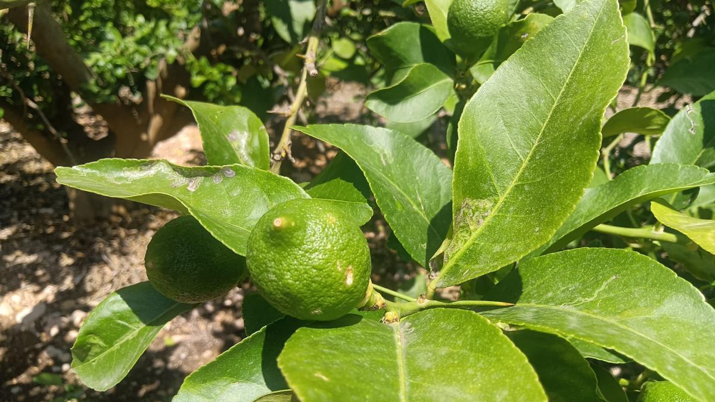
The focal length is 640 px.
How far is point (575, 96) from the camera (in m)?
0.232
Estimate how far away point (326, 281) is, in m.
0.213
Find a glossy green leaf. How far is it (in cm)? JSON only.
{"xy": [407, 360], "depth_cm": 20.7}
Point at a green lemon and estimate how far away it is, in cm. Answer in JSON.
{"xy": [308, 260], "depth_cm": 21.1}
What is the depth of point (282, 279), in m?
0.210
